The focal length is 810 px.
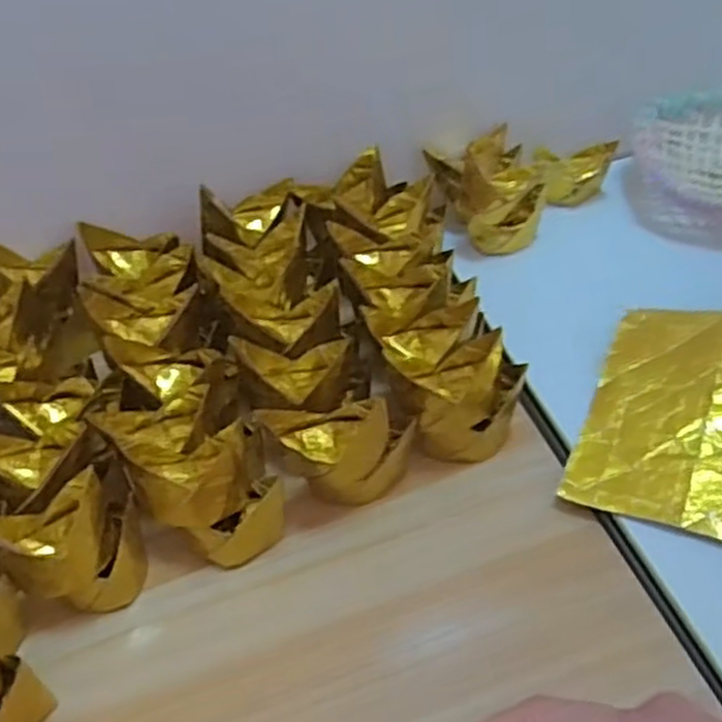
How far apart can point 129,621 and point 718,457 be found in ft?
0.936

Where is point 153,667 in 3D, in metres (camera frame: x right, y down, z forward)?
(-0.090, 0.134, 0.340)

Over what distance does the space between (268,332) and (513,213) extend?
179 millimetres

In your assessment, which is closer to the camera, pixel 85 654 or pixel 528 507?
pixel 85 654

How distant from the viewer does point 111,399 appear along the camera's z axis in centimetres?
42.0

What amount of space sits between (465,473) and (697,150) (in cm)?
29.6

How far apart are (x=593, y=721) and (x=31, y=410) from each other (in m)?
0.305

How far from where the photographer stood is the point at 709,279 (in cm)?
49.1

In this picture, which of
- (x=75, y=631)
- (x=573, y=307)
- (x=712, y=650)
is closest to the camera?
(x=712, y=650)

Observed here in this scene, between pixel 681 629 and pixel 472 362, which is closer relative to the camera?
pixel 681 629

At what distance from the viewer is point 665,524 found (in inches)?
14.25

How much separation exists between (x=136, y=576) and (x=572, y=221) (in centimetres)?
34.4

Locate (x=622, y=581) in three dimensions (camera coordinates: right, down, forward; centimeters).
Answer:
(11.9, 10.0, 35.7)

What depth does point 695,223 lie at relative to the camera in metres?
0.517

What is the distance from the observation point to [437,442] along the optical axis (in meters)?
0.405

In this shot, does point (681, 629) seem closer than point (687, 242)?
Yes

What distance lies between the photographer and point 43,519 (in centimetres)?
36.1

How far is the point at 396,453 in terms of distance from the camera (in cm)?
38.5

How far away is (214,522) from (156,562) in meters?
0.046

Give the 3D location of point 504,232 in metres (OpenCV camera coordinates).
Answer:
(0.086, -0.073, 0.500)

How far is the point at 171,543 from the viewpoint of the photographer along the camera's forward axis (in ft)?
1.294

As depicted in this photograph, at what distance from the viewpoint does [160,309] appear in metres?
0.447

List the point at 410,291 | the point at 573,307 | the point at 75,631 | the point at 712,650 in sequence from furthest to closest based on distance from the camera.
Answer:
the point at 573,307
the point at 410,291
the point at 75,631
the point at 712,650
